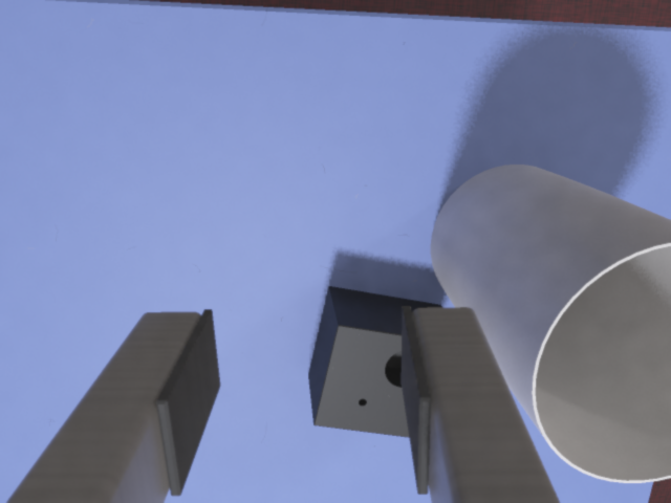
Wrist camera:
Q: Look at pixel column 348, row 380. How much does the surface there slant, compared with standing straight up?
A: 90°.
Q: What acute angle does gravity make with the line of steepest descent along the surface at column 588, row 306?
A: 1°.
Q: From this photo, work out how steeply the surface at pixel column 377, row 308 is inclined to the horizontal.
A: 90°.
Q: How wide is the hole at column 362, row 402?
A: 0.2 inches.
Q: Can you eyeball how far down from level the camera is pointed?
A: 70°.
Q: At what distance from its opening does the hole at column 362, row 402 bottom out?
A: 0.2 inches.
